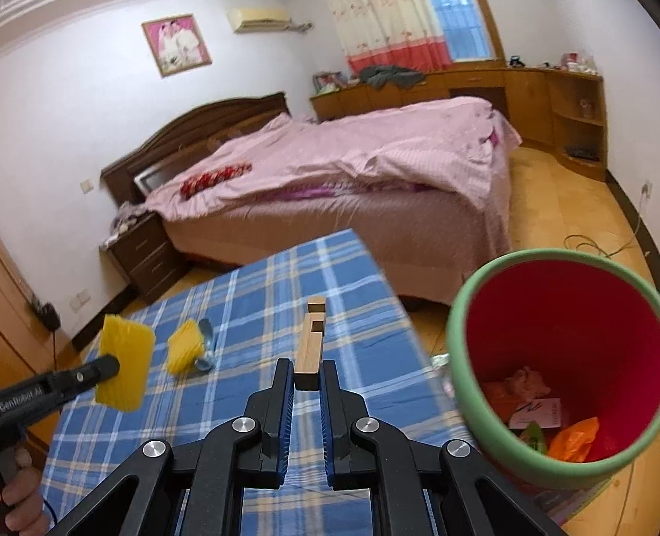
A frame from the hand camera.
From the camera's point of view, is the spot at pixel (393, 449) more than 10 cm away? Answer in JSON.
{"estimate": false}
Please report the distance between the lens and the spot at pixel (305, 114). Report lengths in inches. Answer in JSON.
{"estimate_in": 127.0}
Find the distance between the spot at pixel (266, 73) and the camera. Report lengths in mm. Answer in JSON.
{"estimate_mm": 2672}
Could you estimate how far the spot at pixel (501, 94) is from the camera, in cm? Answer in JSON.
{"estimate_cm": 207.6}
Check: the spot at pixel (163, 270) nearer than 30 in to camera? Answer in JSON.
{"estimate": false}
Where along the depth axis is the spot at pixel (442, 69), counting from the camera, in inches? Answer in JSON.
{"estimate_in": 95.2}
